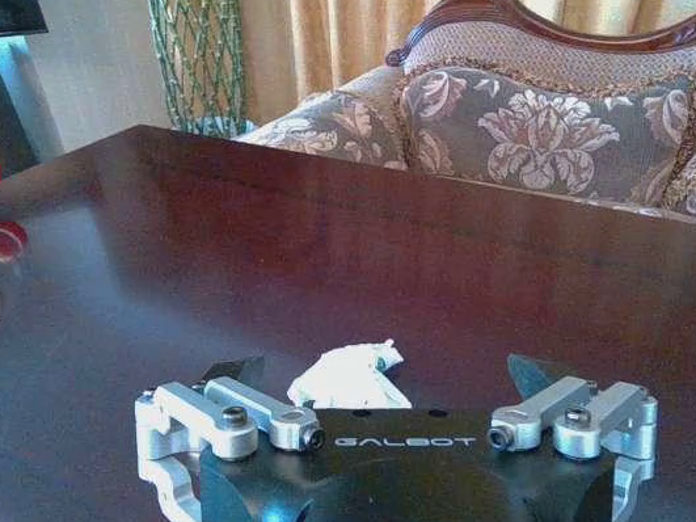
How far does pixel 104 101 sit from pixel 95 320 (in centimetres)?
247.2

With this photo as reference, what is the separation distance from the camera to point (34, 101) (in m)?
2.198

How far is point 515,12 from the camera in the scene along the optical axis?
136.2 centimetres

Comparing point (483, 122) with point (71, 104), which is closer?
point (483, 122)

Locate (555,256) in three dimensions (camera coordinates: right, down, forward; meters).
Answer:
(0.129, -0.003, 0.316)

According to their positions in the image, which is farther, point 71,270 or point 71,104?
point 71,104

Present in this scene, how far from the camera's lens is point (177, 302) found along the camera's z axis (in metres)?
0.305

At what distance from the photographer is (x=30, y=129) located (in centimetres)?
229.4

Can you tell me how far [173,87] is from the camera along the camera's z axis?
73.56 inches

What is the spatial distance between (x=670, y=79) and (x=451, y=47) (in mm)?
559

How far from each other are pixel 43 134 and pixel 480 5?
1944 mm

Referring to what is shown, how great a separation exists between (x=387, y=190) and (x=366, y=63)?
199.2 centimetres

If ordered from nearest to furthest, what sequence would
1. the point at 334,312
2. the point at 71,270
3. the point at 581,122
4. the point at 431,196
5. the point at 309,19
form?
the point at 334,312 → the point at 71,270 → the point at 431,196 → the point at 581,122 → the point at 309,19

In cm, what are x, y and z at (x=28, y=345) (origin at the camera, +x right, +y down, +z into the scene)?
(-17.0, 4.5, 27.8)

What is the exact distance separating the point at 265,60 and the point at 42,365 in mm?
2450

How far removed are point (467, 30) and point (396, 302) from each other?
4.351 ft

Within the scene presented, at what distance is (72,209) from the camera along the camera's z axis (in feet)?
1.355

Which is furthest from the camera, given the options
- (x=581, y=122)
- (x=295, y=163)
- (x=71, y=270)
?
(x=581, y=122)

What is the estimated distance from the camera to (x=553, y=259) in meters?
0.314

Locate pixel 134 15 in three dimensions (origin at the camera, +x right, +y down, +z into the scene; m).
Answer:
(-1.022, -1.179, 2.436)

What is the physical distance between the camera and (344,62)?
2.226 m

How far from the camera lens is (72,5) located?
218.0cm

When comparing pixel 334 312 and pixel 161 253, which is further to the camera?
pixel 161 253
